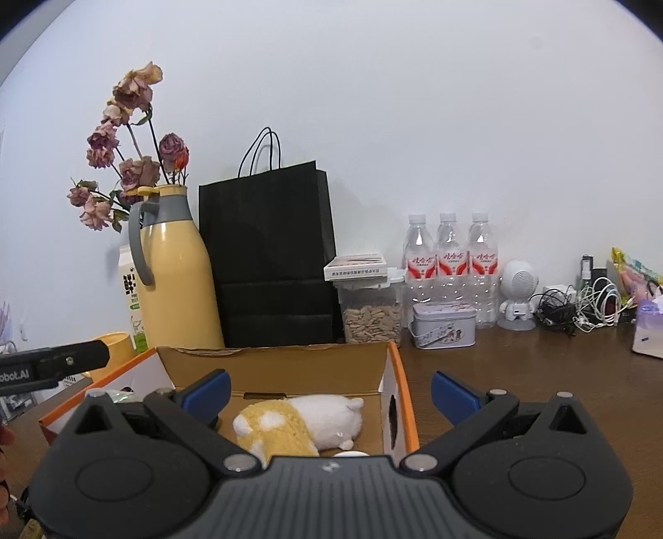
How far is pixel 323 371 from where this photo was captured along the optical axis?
36.2cm

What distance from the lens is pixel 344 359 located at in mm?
355

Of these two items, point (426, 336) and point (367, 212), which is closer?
point (426, 336)

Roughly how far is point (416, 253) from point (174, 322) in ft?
1.42

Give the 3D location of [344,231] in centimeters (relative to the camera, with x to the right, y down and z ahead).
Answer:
(2.4, -13.6, 61.1)

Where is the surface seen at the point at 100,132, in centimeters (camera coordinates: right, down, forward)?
(-41.9, -30.0, 37.4)

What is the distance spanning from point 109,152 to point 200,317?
1.448 feet

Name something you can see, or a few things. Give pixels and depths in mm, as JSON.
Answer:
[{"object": "plush", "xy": [298, 423], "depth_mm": 234}]

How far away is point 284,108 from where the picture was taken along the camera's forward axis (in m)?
0.57

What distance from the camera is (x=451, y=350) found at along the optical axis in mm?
472

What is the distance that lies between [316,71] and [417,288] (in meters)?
0.51

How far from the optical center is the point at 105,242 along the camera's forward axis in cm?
72.4

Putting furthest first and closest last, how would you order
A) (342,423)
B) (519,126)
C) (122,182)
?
(519,126) > (122,182) > (342,423)

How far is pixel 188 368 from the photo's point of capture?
0.38m

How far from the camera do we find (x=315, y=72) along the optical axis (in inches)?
21.23

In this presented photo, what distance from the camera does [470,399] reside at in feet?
0.32

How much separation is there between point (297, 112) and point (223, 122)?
17.9 centimetres

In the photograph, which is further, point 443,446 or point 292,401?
point 292,401
